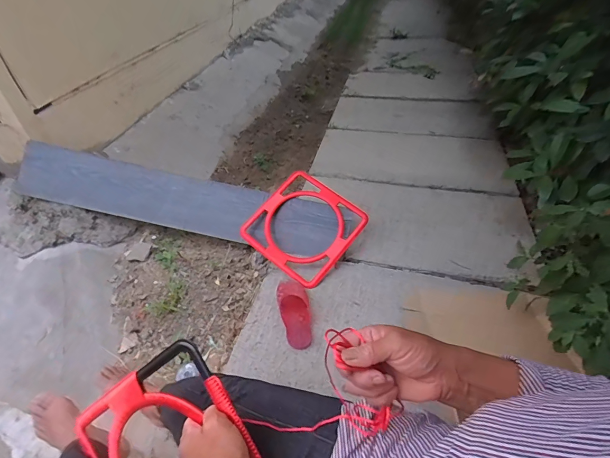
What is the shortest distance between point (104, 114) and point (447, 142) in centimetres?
155.6

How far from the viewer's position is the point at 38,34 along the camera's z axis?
124.3 centimetres

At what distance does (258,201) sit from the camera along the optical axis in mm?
1242

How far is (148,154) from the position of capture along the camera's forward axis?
1.579 meters

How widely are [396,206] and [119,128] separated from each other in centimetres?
127.1

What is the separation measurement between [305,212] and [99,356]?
0.773 metres

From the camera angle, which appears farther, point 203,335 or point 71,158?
point 71,158

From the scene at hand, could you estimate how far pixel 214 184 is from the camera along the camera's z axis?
4.142 ft

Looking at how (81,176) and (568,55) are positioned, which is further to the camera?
(81,176)

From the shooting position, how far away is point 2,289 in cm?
114.6

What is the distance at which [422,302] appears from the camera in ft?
3.345

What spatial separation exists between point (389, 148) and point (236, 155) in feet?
2.531

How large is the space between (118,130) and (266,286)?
106.4 cm

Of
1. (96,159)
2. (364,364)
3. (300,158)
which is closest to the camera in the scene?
(364,364)

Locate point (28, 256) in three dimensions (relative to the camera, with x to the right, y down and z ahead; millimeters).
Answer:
(-945, 95, 1188)

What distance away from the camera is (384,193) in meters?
1.369

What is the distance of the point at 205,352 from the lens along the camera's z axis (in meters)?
1.016

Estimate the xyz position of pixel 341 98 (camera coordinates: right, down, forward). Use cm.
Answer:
(22.4, -79.7, 211.9)

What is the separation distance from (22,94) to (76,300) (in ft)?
2.354

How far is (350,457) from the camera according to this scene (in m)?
0.399

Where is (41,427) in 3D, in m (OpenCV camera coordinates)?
(-0.516, 0.389, 0.682)

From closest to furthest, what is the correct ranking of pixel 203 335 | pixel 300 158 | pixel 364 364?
1. pixel 364 364
2. pixel 203 335
3. pixel 300 158

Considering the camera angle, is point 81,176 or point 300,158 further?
point 300,158
